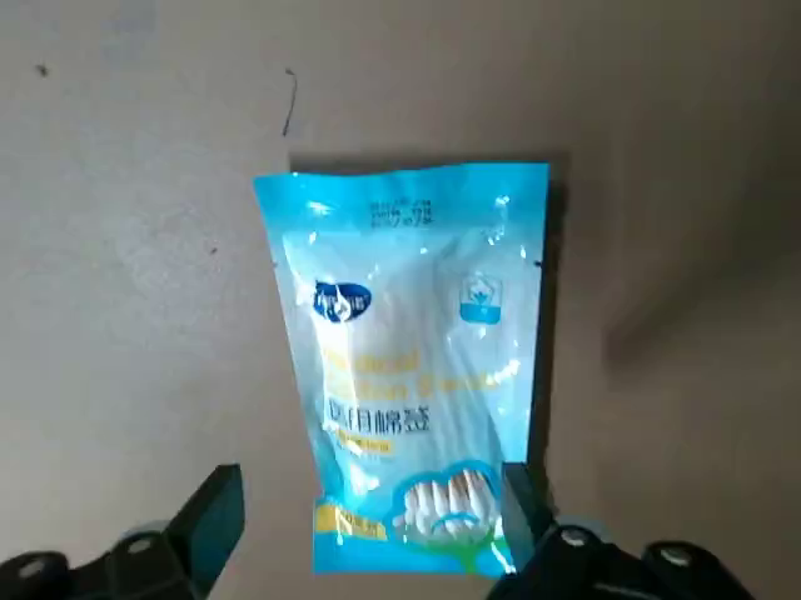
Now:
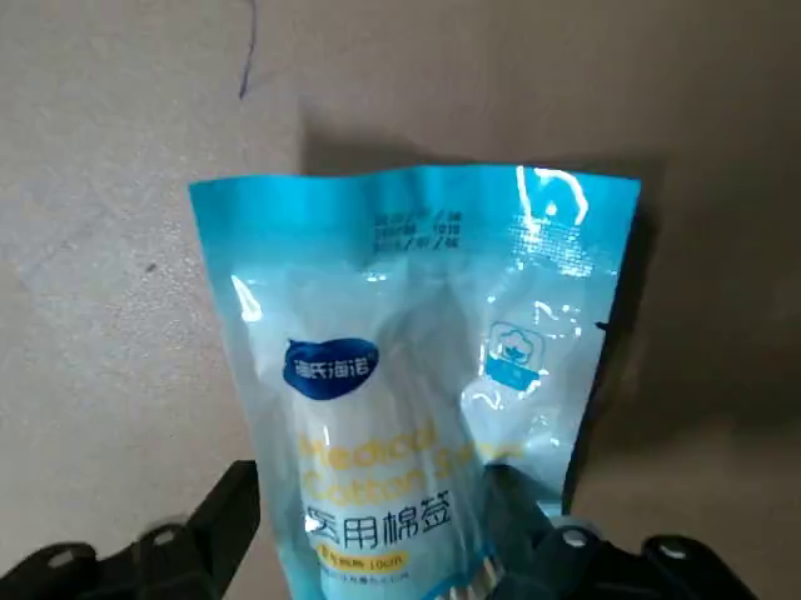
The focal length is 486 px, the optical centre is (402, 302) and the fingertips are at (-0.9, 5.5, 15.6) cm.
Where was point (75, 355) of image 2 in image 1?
[156, 314]
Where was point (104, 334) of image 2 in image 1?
[178, 298]
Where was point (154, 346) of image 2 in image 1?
[215, 307]
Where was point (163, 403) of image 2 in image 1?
[220, 350]
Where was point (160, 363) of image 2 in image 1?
[220, 320]
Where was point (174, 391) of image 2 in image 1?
[229, 342]
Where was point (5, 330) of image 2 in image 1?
[104, 298]
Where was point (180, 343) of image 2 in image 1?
[234, 304]
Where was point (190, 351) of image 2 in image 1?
[242, 310]
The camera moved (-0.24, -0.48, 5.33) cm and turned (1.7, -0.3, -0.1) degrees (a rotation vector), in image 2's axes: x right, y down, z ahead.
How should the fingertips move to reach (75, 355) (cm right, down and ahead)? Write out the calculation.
Same point in image 1: (156, 314)
Lens distortion: small
Corrected for the turn = (156, 314) rotated by (-1.7, 0.3, 0.1) degrees = (159, 328)
Shift in x = 159 - 75 = 84 px
Pixels from centre = 159 - 402 = -243 px
Depth = (focal length * move right - pixels from centre * move ahead) / shift = (486 * (-0.24) - (-243) * 5.33) / 84 = (-116.64 - (-1295.19)) / 84 = 1178.55 / 84 = 14.0 cm
Right of the camera = (x - centre x) * depth / focal length = (75 - 402) * 14.0 / 486 = -9.4 cm
Down from the camera = (y - centre y) * depth / focal length = (355 - 302) * 14.0 / 486 = 1.5 cm
Offset = (right, down, depth) - fingertips = (-9.4, 1.5, 14.0) - (-0.9, 5.5, 15.6) = (-8.5, -4.0, -1.6) cm
Would closing now pinch that exact spot? no
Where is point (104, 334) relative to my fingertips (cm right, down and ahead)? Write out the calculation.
Same point in image 1: (178, 298)
Lens distortion: small
Corrected for the turn = (178, 298) rotated by (-1.7, 0.3, 0.1) degrees = (181, 312)
Shift in x = 181 - 104 = 77 px
Pixels from centre = 181 - 402 = -221 px
Depth = (focal length * move right - pixels from centre * move ahead) / shift = (486 * (-0.24) - (-221) * 5.33) / 77 = (-116.64 - (-1177.93)) / 77 = 1061.29 / 77 = 13.8 cm
Right of the camera = (x - centre x) * depth / focal length = (104 - 402) * 13.8 / 486 = -8.5 cm
Down from the camera = (y - centre y) * depth / focal length = (334 - 302) * 13.8 / 486 = 0.9 cm
Offset = (right, down, depth) - fingertips = (-8.5, 0.9, 13.8) - (-0.9, 5.5, 15.6) = (-7.6, -4.6, -1.8) cm
Would closing now pinch that exact spot? no
